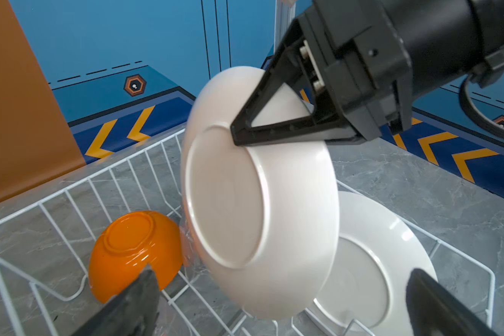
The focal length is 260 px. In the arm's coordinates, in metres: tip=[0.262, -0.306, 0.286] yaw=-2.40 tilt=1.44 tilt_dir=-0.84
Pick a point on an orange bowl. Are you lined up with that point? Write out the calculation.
Orange bowl: pixel (140, 241)
Spot straight below the gripper: below the image
Error right in the image ≈ -0.156 m
Error up in the image ≈ 0.143 m
Image right, in the arm's axes = (cos(yaw), sin(yaw)) = (cos(-2.40), sin(-2.40)) = (-0.737, -0.675)
Image up, in the arm's axes = (-sin(yaw), cos(yaw)) = (0.675, -0.737)
Move = error right × image right + error up × image up = -0.156 × (-0.737, -0.675) + 0.143 × (0.675, -0.737) = (0.211, 0.000) m
Goal = tip + move = (0.262, -0.306) + (0.211, 0.000) = (0.473, -0.306) m
Length of the move = √(0.211² + 0.000²) = 0.211 m
Lined up (within 0.02 m)? 0.211 ≥ 0.02, so no
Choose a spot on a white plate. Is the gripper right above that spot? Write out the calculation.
White plate: pixel (261, 198)
Spot straight below the gripper: below the image
Error right in the image ≈ -0.011 m
Error up in the image ≈ 0.065 m
Image right, in the arm's axes = (cos(yaw), sin(yaw)) = (cos(-2.40), sin(-2.40)) = (-0.737, -0.675)
Image up, in the arm's axes = (-sin(yaw), cos(yaw)) = (0.675, -0.737)
Move = error right × image right + error up × image up = -0.011 × (-0.737, -0.675) + 0.065 × (0.675, -0.737) = (0.052, -0.040) m
Goal = tip + move = (0.262, -0.306) + (0.052, -0.040) = (0.314, -0.346) m
Length of the move = √(0.052² + (-0.040)²) = 0.066 m
Lined up (within 0.02 m)? 0.066 ≥ 0.02, so no
